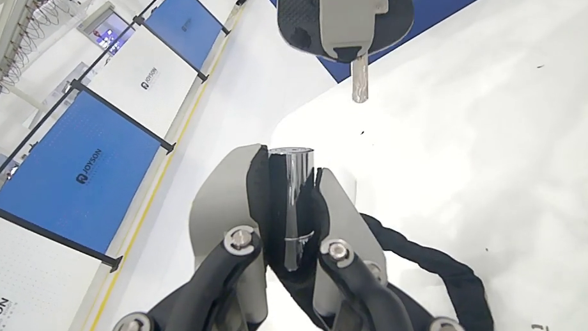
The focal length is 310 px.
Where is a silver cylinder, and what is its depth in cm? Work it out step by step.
Position in the image: (291, 165)
Endpoints: (289, 272), (292, 148)
Apparent span = √((292 - 289)² + (272 - 148)²) = 124 px
Physical span ≈ 4.5 cm
Depth = focal length · physical span / apparent span = 310 · 4.5 / 124 = 11.2 cm
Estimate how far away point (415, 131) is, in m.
0.445
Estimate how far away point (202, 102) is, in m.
3.872
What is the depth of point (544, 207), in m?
0.280
